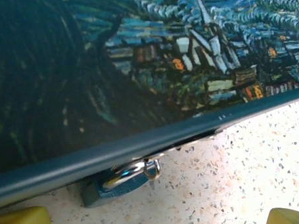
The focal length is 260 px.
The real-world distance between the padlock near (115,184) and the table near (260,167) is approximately 107 millimeters.
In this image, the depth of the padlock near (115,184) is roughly 94 millimeters.
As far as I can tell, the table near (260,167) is 161 millimeters from the camera.
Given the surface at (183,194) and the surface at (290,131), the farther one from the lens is the surface at (290,131).
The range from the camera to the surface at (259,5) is 81 millimeters.
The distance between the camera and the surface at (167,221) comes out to 120 millimeters.
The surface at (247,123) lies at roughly 171 millimeters from the camera.
